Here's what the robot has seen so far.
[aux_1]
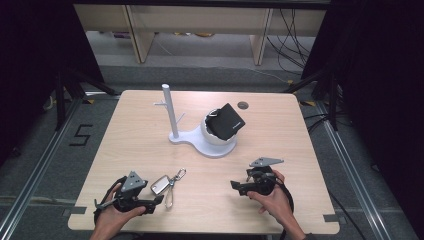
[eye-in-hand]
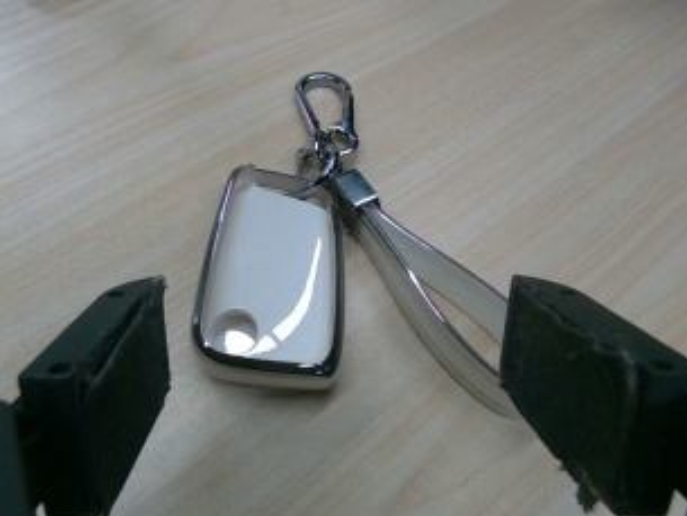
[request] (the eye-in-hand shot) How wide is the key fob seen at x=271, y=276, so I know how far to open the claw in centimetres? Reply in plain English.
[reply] 4.0 cm wide.
